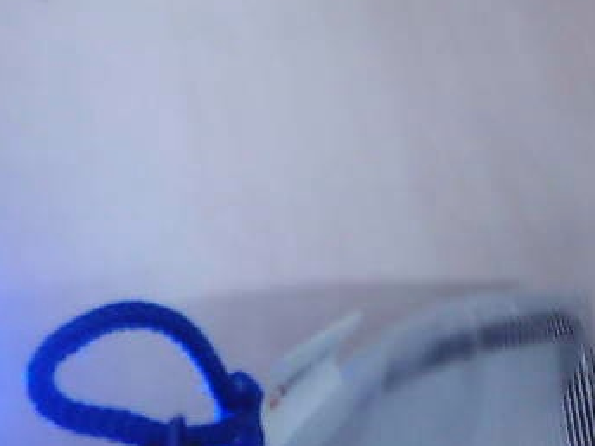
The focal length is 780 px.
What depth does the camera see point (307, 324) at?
It's roughly 31.4 centimetres from the lens.
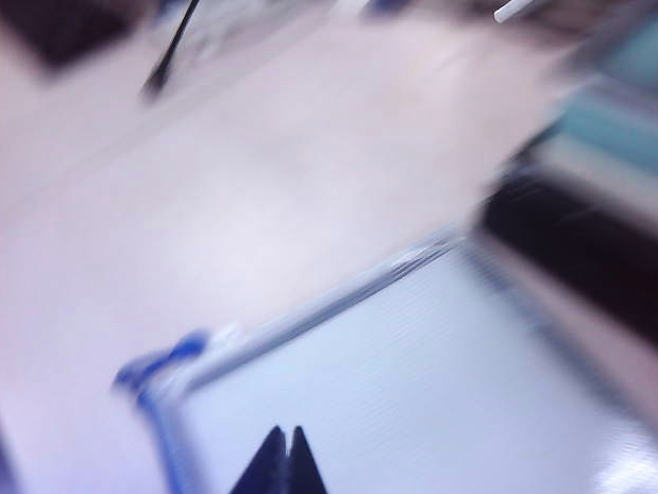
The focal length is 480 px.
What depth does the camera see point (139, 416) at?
It's roughly 30.3 centimetres from the lens.
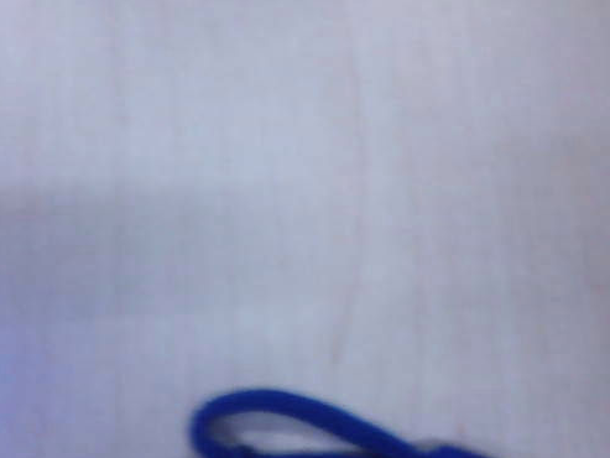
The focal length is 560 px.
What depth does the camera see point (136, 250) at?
It's roughly 11.5 centimetres from the lens.
